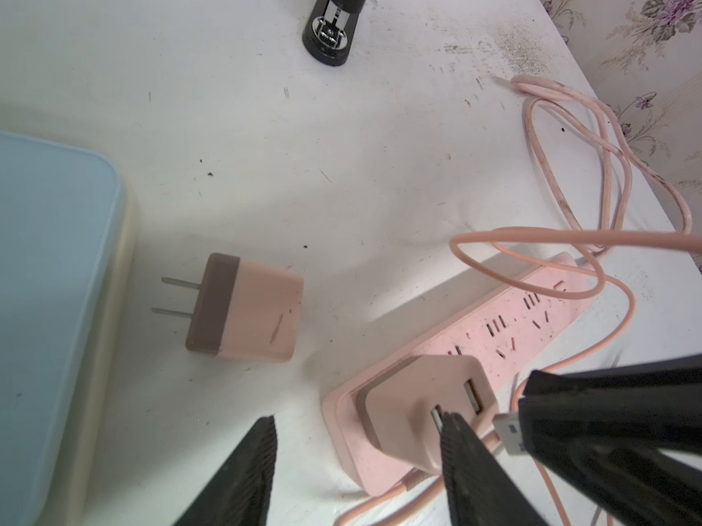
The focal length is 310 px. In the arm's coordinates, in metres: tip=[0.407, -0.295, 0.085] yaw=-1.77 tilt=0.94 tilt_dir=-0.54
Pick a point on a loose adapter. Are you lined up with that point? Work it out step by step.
Loose adapter: pixel (250, 313)
Where the gripper would land, going straight down: (302, 417)
Error right in the image: about -0.034 m
Error up in the image: about 0.040 m
Image right, in the arm's axes = (cos(yaw), sin(yaw)) = (cos(-1.77), sin(-1.77)) = (-0.198, -0.980)
Image up, in the arm's axes = (-sin(yaw), cos(yaw)) = (0.980, -0.198)
Move = error right * image right + error up * image up = -0.034 * (-0.198, -0.980) + 0.040 * (0.980, -0.198) = (0.046, 0.025) m
Goal = tip + move = (0.407, -0.295) + (0.046, 0.025) = (0.453, -0.270) m
Length of the move = sqrt(0.046^2 + 0.025^2) = 0.052 m
Lined up (within 0.02 m)? 0.052 >= 0.02, so no
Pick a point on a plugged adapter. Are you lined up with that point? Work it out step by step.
Plugged adapter: pixel (408, 414)
Where the gripper would land, going straight down: (302, 417)
Error right in the image: about 0.020 m
Error up in the image: about 0.003 m
Image right, in the arm's axes = (cos(yaw), sin(yaw)) = (cos(-1.77), sin(-1.77)) = (-0.198, -0.980)
Image up, in the arm's axes = (-sin(yaw), cos(yaw)) = (0.980, -0.198)
Move = error right * image right + error up * image up = 0.020 * (-0.198, -0.980) + 0.003 * (0.980, -0.198) = (-0.001, -0.020) m
Goal = tip + move = (0.407, -0.295) + (-0.001, -0.020) = (0.406, -0.315) m
Length of the move = sqrt((-0.001)^2 + (-0.020)^2) = 0.02002 m
Lined up (within 0.02 m)? 0.02002 >= 0.02, so no
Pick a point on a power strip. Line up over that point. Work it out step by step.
Power strip: pixel (475, 336)
Where the gripper would land, going straight down: (302, 417)
Error right in the image: about 0.094 m
Error up in the image: about 0.038 m
Image right, in the arm's axes = (cos(yaw), sin(yaw)) = (cos(-1.77), sin(-1.77)) = (-0.198, -0.980)
Image up, in the arm's axes = (-sin(yaw), cos(yaw)) = (0.980, -0.198)
Move = error right * image right + error up * image up = 0.094 * (-0.198, -0.980) + 0.038 * (0.980, -0.198) = (0.019, -0.100) m
Goal = tip + move = (0.407, -0.295) + (0.019, -0.100) = (0.426, -0.395) m
Length of the move = sqrt(0.019^2 + (-0.100)^2) = 0.102 m
Lined up before the move (within 0.02 m)? 0.102 >= 0.02, so no
